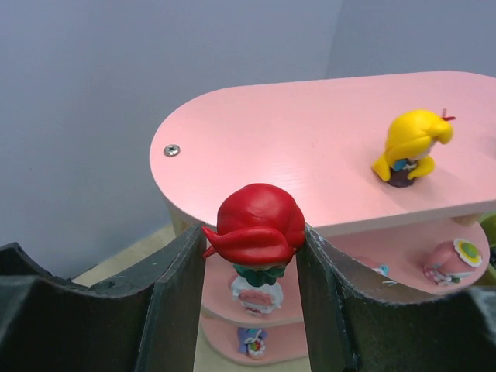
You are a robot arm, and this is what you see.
The along-axis distance from the fingertips to the yellow figurine works out to 6.7 centimeters.
To grasp the yellow figurine, the jaws have to slide right.
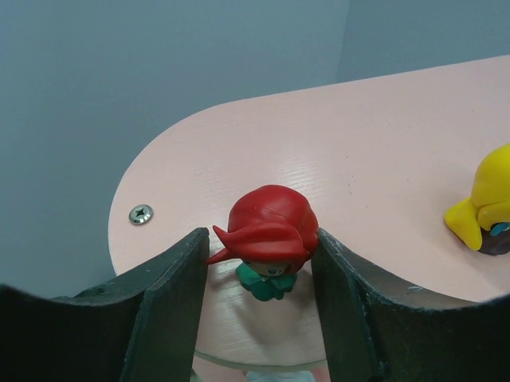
To grasp the yellow figurine, the jaws have to slide right.
